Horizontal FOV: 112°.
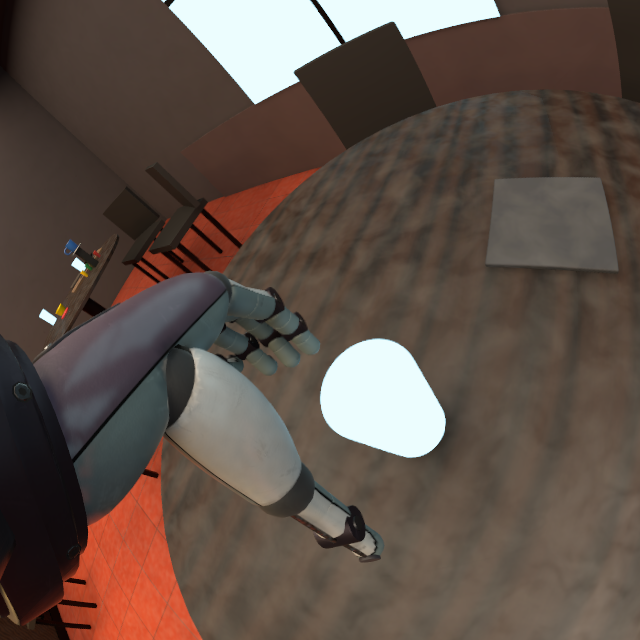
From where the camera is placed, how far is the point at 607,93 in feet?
2.964

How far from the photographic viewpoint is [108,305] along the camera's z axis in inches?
147.03

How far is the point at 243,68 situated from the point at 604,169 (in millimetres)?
2238

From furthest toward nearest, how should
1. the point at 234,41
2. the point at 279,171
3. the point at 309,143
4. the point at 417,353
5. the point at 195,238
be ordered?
the point at 195,238, the point at 279,171, the point at 309,143, the point at 234,41, the point at 417,353

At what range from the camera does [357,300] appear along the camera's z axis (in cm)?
37.5

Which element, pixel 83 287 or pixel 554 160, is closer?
pixel 554 160

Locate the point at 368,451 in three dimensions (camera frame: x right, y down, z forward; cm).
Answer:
(4.3, 11.7, 27.4)

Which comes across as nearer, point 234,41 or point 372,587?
point 372,587

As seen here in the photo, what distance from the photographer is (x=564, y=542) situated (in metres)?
0.147

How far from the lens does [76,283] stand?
186.2cm

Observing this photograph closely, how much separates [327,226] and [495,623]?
1.683 feet

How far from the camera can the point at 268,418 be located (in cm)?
9.0

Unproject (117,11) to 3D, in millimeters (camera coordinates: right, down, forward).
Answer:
(-1513, -2305, 1324)

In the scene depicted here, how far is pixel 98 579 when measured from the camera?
1382mm

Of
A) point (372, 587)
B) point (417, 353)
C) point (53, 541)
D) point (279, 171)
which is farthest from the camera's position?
point (279, 171)

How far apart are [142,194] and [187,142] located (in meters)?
1.700

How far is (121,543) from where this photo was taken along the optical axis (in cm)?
144.8

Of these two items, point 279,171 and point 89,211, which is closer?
point 279,171

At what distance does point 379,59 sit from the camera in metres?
0.829

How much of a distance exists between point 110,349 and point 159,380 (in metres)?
0.014

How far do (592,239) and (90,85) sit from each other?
3.890 m

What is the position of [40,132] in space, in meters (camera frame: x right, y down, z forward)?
(-3.531, -2.369, 2.586)

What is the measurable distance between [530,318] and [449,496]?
16.6cm
